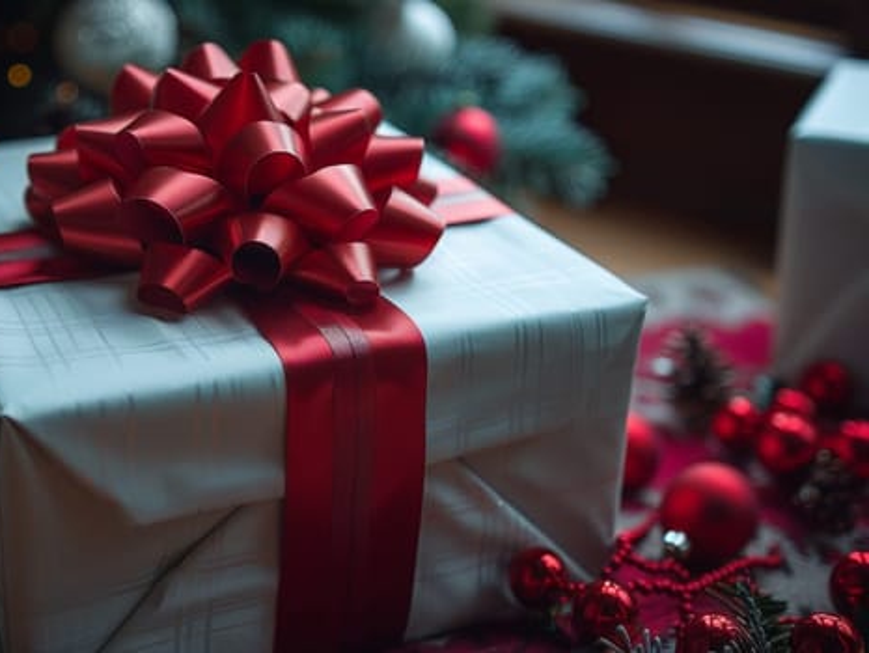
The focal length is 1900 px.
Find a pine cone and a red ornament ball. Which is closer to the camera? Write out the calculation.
Pine cone: pixel (694, 375), depth ~ 74.2 cm
Red ornament ball: pixel (711, 512), depth ~ 64.3 cm
Compare the depths: 64.3 < 74.2
Closer: red ornament ball
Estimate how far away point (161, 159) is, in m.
0.583
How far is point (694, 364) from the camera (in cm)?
74.1
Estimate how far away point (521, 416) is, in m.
0.582
